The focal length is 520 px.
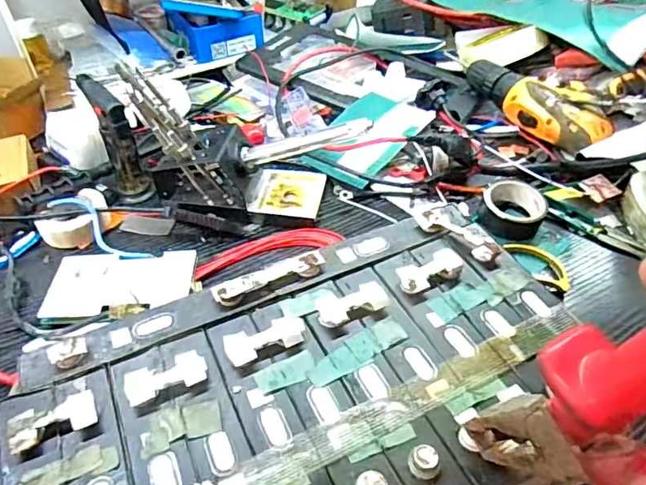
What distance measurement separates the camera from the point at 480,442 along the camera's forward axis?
0.250 m

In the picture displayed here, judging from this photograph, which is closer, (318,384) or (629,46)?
(318,384)

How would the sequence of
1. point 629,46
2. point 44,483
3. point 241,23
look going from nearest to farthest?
point 44,483, point 629,46, point 241,23

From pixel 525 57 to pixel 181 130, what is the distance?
438 mm

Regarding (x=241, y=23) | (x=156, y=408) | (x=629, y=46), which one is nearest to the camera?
(x=156, y=408)

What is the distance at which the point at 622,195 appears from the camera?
0.530 m

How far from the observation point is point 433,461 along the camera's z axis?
241mm

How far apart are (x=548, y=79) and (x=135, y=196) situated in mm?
522

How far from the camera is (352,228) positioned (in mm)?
512

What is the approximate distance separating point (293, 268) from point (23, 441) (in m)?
0.170

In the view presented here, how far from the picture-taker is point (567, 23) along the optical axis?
2.075 ft

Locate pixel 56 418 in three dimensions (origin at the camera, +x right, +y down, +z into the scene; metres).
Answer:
(-0.133, 0.088, 0.256)

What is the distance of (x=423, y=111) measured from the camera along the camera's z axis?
0.593m

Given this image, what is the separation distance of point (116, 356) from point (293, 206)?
0.861ft

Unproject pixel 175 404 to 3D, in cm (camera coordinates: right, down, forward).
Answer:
(-7.7, 8.4, 27.0)

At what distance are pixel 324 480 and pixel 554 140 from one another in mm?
478

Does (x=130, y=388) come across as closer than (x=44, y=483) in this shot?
No

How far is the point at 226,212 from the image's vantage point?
0.520m

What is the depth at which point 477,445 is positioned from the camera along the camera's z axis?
0.251 meters

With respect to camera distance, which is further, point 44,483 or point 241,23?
point 241,23

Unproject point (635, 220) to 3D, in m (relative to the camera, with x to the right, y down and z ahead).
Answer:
(0.291, -0.021, 0.491)

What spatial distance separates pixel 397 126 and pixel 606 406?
0.452 metres

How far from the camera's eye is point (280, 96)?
2.024 ft
